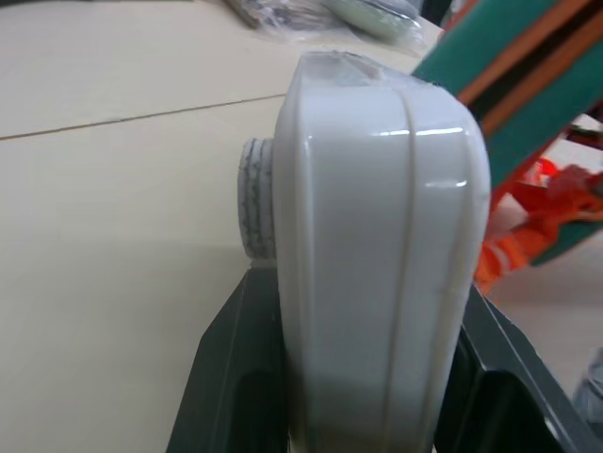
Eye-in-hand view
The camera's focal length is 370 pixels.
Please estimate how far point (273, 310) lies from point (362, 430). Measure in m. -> Somewhere around 0.024 m.
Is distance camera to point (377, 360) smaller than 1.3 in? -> no
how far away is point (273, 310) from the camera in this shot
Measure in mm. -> Looks like 66 mm.
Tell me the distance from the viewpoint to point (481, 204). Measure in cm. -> That's 5.6 cm.
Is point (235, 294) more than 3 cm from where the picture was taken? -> yes
